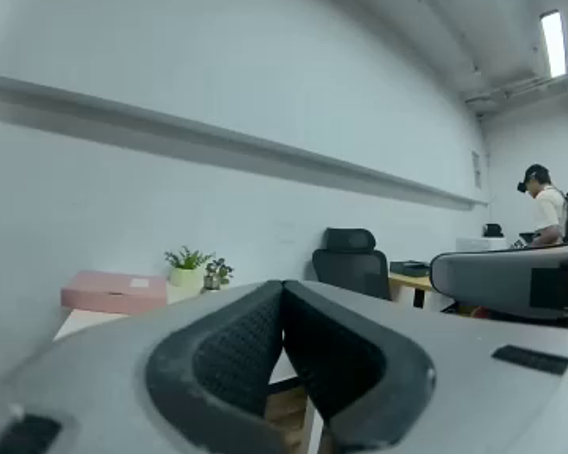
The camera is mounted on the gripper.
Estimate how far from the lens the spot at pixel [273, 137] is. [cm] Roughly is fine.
About 114 cm.

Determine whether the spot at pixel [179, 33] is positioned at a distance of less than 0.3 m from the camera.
No.

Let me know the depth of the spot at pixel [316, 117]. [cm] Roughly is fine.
About 128 cm.

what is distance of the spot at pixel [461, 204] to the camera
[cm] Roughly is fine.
About 292 cm.

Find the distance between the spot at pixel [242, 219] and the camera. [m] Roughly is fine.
About 1.25 m.

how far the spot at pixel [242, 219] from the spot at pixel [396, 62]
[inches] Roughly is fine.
About 83 in.

